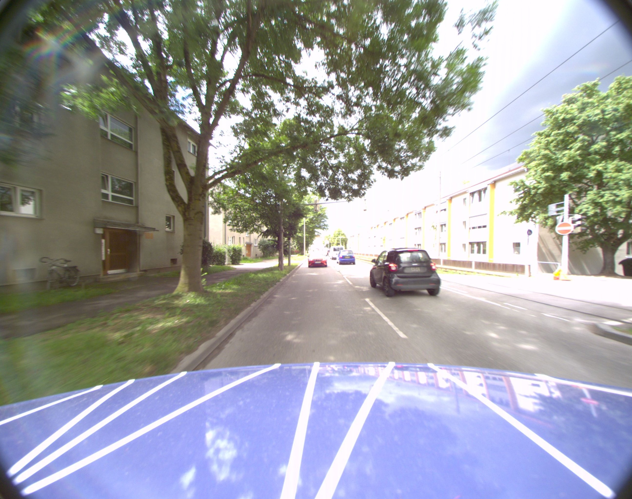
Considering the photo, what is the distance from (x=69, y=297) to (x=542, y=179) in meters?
22.8

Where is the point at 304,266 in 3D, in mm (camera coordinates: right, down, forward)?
(-1275, 1428, 21781)

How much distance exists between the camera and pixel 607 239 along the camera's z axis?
14108 millimetres

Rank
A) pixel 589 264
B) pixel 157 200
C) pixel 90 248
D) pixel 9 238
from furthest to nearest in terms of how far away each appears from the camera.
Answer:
pixel 589 264
pixel 157 200
pixel 90 248
pixel 9 238

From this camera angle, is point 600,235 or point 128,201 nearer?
point 128,201

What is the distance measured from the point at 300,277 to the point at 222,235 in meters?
16.4

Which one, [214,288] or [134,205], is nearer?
[214,288]

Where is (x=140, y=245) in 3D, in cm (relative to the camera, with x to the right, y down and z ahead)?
(-901, -35, 1133)

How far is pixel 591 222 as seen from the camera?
42.3 ft

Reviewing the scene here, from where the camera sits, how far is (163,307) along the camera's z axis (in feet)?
17.4

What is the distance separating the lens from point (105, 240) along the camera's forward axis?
33.2 ft

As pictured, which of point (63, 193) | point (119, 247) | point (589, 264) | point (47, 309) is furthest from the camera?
point (589, 264)

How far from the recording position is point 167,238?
42.9 ft

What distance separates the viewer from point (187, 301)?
577 cm

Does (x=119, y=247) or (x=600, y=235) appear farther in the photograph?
(x=600, y=235)

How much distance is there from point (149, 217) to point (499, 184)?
27.4 metres

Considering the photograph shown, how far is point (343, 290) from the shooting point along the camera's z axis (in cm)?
887

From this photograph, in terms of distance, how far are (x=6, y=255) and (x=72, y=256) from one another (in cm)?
168

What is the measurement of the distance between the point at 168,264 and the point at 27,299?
656cm

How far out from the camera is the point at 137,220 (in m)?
11.1

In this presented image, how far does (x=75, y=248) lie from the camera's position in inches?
336

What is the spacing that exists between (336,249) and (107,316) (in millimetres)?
27848

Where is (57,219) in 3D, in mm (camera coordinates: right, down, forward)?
(-9336, -1147, 7964)
